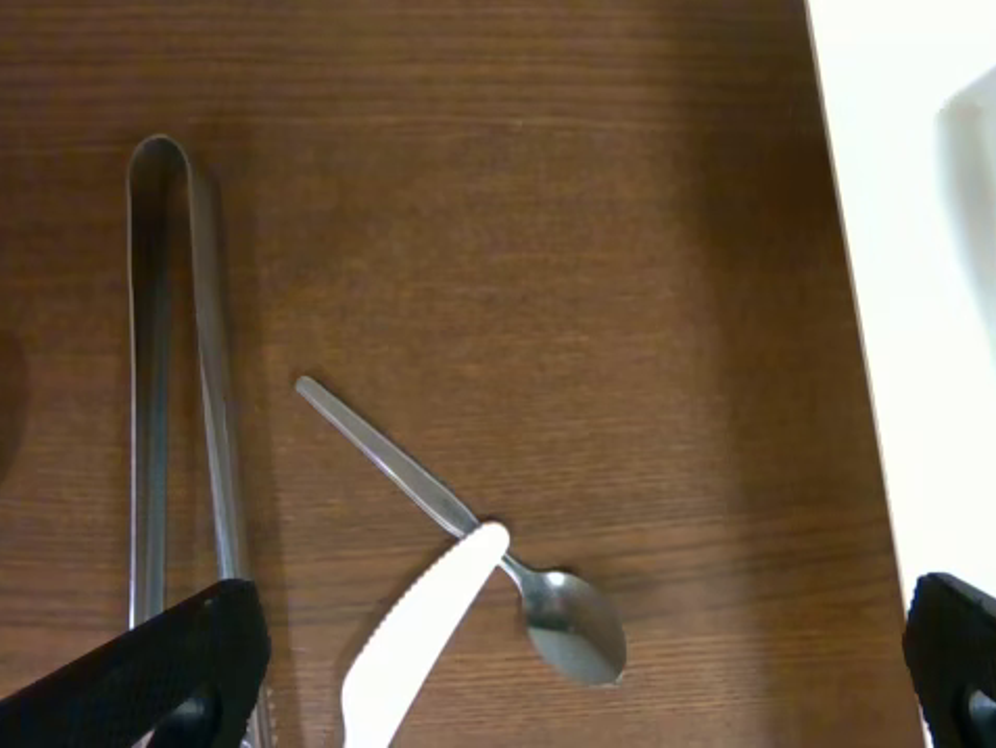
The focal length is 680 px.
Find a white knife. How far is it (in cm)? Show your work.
Pixel: (401, 652)
Edge pixels: (389, 615), (441, 646)
Size in pixels = sqrt((441 - 389)^2 + (646 - 615)^2) = 61 px
True size ≈ 2.0 cm
Distance = focal length * true size / size in pixels = 680 * 2.0 / 61 = 22.3 cm
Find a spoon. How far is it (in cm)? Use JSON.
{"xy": [573, 621], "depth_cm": 21.3}
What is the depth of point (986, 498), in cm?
23.5
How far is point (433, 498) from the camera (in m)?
0.225
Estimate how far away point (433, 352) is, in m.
0.230
